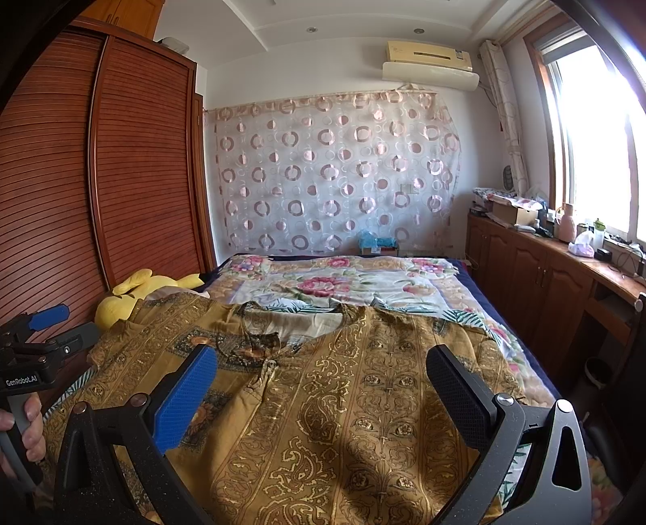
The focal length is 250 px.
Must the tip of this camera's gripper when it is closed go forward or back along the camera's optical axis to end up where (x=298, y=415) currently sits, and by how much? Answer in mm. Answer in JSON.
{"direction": "forward", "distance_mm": 113}

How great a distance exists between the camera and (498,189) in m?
1.694

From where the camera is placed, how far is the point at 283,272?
1.413 metres

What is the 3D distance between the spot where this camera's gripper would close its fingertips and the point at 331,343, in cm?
23.8

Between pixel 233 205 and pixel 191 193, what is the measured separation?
0.930 metres

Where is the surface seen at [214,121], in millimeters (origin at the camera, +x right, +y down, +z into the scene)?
(-1006, -1447, 1857)

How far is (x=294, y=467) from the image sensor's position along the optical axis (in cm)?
18.1

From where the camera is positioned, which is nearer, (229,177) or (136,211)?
(136,211)

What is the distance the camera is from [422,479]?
6.03 inches

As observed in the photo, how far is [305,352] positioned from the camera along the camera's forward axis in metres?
0.339

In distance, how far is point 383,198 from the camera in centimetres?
197.3

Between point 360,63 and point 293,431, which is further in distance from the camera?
point 360,63

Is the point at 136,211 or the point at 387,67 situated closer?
the point at 136,211

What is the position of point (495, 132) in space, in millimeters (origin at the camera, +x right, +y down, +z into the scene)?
(1551, -1287, 1565)

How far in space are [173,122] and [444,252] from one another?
2218 millimetres

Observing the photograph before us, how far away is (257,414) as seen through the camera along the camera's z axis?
24.0cm

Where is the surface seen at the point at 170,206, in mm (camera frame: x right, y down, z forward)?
(-763, -350, 1062)

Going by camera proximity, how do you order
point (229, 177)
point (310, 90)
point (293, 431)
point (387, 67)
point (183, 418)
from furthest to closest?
point (229, 177), point (310, 90), point (387, 67), point (293, 431), point (183, 418)

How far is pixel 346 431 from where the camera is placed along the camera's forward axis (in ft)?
0.698

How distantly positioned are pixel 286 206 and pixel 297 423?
6.619 feet

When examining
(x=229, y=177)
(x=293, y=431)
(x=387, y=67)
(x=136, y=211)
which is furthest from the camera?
(x=229, y=177)

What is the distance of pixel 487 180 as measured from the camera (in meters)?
1.753

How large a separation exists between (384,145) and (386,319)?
184.5cm

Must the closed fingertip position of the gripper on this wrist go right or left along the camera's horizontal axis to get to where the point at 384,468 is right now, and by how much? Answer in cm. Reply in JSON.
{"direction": "right", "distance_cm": 5.2}

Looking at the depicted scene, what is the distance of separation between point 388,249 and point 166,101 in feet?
5.992

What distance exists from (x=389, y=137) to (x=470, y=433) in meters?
2.137

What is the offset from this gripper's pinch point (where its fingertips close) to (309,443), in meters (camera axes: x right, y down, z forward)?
(-0.014, 0.127, 0.078)
